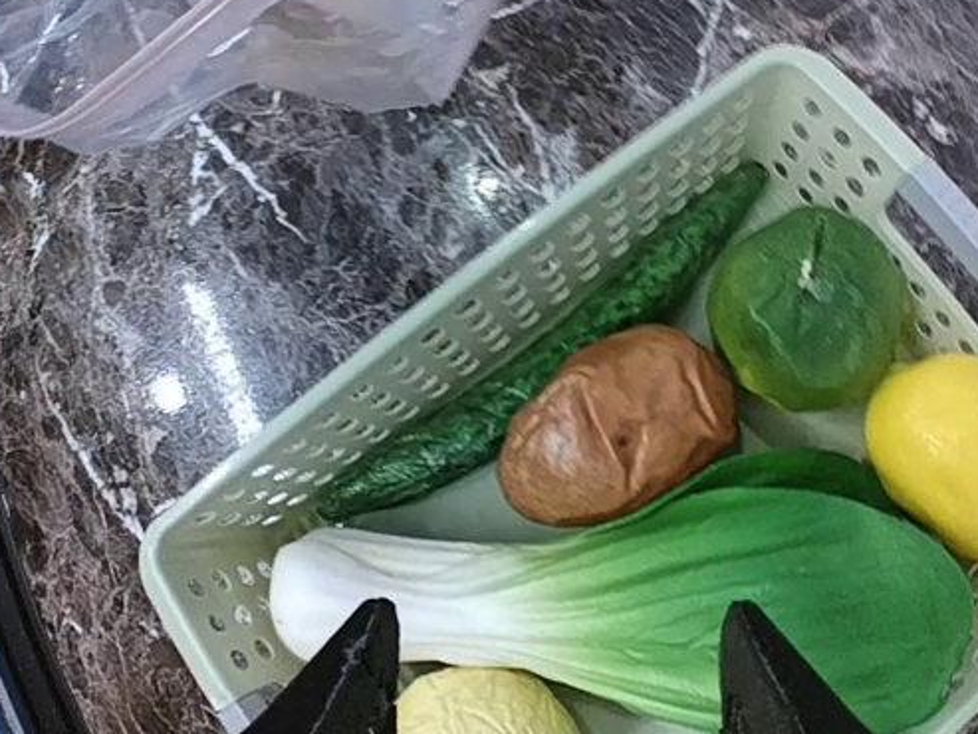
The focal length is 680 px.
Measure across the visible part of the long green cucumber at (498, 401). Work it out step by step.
Actual size ≈ 20.8 cm
Endpoints: (350, 517), (750, 207)
Size in pixels = √((750 − 350)² + (517 − 207)²) = 506 px
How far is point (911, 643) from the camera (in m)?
0.163
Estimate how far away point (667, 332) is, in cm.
22.7
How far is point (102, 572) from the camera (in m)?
0.270
